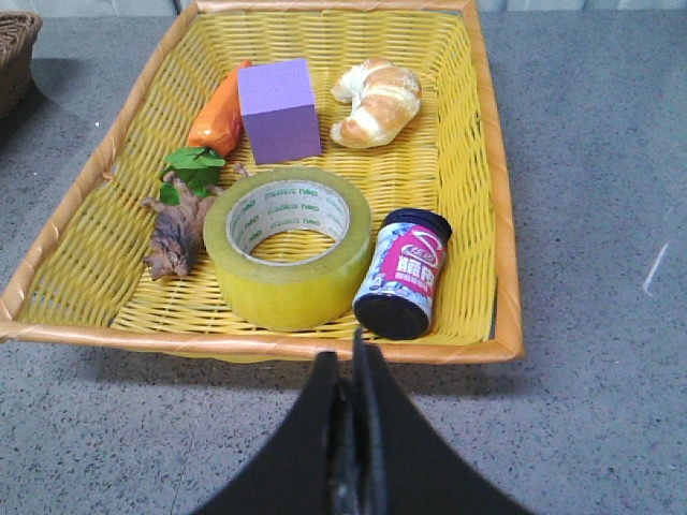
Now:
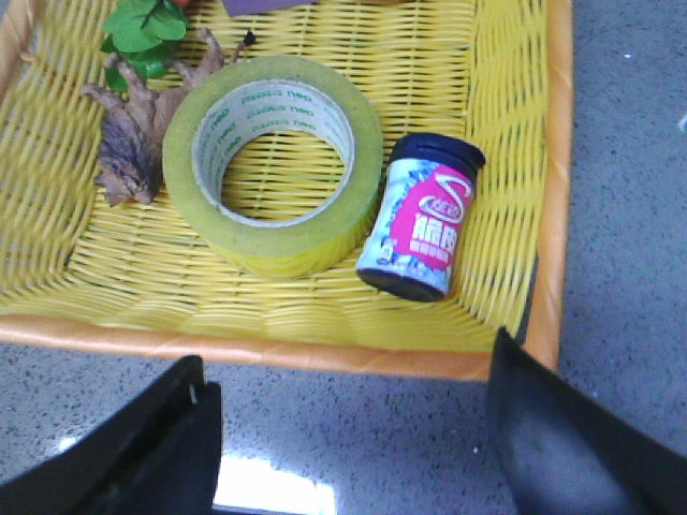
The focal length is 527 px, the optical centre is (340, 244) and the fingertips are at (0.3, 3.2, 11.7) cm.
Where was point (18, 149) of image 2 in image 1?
[89, 232]
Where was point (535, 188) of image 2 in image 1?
[489, 236]
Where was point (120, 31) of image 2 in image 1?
[178, 160]
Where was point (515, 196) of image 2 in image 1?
[476, 248]
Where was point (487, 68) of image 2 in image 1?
[449, 183]
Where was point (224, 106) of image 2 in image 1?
[252, 198]
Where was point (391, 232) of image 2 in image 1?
[380, 269]
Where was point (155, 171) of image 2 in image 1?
[193, 250]
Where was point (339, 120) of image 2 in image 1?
[337, 203]
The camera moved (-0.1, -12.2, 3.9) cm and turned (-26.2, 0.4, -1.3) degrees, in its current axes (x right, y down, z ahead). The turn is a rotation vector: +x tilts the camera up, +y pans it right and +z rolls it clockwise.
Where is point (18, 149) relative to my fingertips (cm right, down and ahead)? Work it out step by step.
Same point in image 1: (89, 232)
Lens distortion: small
Corrected for the turn = (89, 232) rotated by (26.2, -0.4, 1.3) degrees = (55, -38)
Disparity in y = -38 - 149 = -187 px
Pixels from centre = -38 - 244 = -282 px
Depth = (focal length * move down - pixels from centre * move ahead) / disparity = (527 * (-12.2) - (-282) * 3.9) / (-187) = (-6429.4 - (-1099.8)) / (-187) = -5329.6 / (-187) = 28.5 cm
Right of the camera ≈ -17.2 cm
Down from the camera ≈ -5.1 cm
Offset = (right, down, depth) - fingertips = (-17.2, -5.1, 28.5) - (0.3, 3.2, 11.7) = (-17.5, -8.3, 16.8) cm
Between the fingers? no
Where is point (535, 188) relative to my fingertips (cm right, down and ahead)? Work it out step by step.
Same point in image 1: (489, 236)
Lens distortion: small
Corrected for the turn = (489, 236) rotated by (26.2, -0.4, 1.3) degrees = (506, -21)
Disparity in y = -21 - 188 = -209 px
Pixels from centre = -21 - 244 = -265 px
Depth = (focal length * move down - pixels from centre * move ahead) / disparity = (527 * (-12.2) - (-265) * 3.9) / (-209) = (-6429.4 - (-1033.5)) / (-209) = -5395.9 / (-209) = 25.8 cm
Right of the camera = (x - centre x) * depth / focal length = (535 - 340) * 25.8 / 527 = 9.5 cm
Down from the camera = (y - centre y) * depth / focal length = (188 - 244) * 25.8 / 527 = -2.7 cm
Offset = (right, down, depth) - fingertips = (9.5, -2.7, 25.8) - (0.3, 3.2, 11.7) = (9.2, -5.9, 14.1) cm
Between the fingers? no
